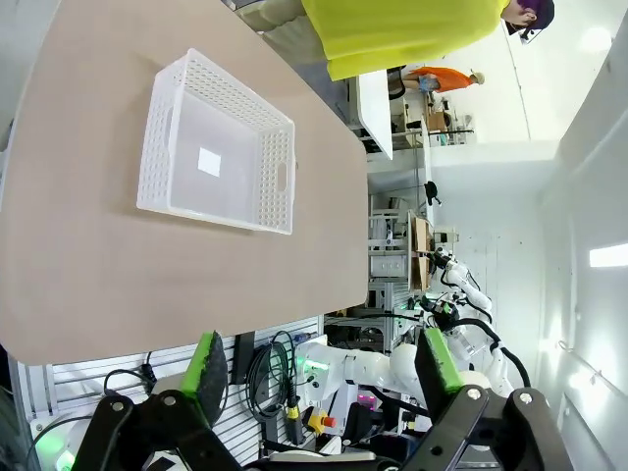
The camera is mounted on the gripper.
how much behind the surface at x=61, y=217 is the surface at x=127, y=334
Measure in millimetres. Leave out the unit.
75
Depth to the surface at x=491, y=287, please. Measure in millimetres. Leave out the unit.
4288
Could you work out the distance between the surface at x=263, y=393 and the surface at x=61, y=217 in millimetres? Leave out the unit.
732
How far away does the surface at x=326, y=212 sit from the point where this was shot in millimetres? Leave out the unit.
931
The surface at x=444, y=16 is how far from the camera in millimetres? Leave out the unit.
872
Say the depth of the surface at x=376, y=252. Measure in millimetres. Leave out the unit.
3588
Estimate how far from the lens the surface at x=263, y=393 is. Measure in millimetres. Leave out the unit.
885
